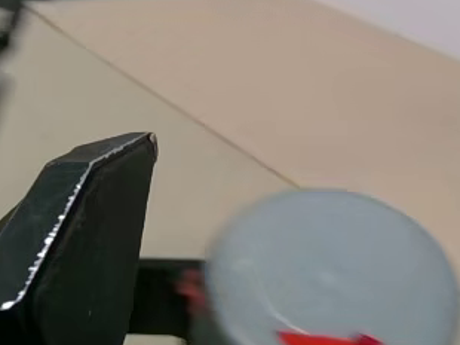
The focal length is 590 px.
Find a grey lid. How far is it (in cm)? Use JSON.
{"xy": [331, 263], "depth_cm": 14.0}
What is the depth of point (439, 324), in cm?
12.9
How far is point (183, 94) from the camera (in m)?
0.504
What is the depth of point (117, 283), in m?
0.081
